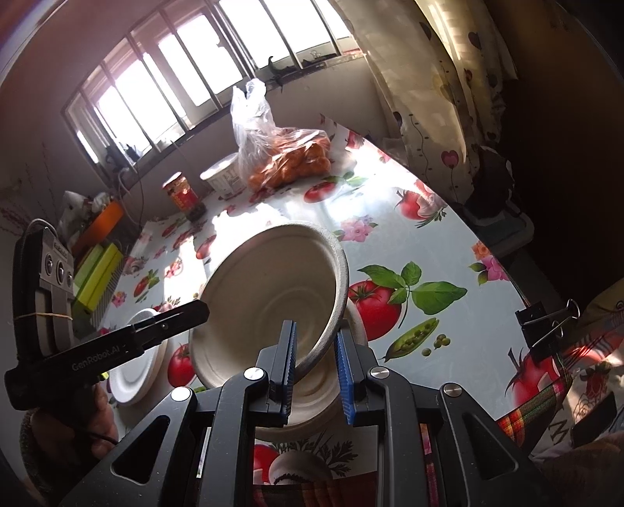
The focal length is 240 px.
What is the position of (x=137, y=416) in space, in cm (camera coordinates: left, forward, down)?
(26.1, 23.4, 22.7)

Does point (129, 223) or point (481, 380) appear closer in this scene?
point (481, 380)

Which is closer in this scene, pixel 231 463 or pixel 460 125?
pixel 231 463

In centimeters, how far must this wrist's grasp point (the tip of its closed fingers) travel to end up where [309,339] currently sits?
4.0

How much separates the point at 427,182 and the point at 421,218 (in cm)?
29.5

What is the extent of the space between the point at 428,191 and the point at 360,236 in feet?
0.359

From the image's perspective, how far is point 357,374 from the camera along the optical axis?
0.080m

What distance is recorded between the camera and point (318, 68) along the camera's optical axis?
1.826 feet

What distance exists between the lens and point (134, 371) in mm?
297

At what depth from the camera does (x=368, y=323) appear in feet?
0.697

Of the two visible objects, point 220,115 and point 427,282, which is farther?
point 220,115

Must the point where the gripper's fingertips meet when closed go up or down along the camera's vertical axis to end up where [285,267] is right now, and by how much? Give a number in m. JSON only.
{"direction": "up", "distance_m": 0.034}

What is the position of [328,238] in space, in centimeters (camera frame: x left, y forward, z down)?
(-1.1, 14.7, -1.6)

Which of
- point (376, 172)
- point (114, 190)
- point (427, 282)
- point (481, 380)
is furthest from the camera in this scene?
point (114, 190)

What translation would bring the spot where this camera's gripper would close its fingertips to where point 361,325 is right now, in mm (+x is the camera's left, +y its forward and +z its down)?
(-32, 26, 4)

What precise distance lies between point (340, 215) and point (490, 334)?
0.826 ft

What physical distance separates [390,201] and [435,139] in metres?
0.272

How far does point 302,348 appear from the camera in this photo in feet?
0.536

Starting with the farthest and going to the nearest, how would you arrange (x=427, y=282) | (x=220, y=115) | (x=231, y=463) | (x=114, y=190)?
1. (x=114, y=190)
2. (x=220, y=115)
3. (x=427, y=282)
4. (x=231, y=463)

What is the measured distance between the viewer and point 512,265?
60.1cm

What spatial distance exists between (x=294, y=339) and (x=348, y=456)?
0.390ft

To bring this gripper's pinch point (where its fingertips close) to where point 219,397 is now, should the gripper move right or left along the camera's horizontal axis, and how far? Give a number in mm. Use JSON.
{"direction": "left", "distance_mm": 32}

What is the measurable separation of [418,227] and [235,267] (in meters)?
0.208

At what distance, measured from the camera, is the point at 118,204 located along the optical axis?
2.336 feet

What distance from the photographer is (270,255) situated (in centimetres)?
19.6

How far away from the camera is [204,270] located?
0.399 meters

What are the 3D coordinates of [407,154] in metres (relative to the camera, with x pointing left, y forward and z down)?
(-0.224, 0.487, -0.258)
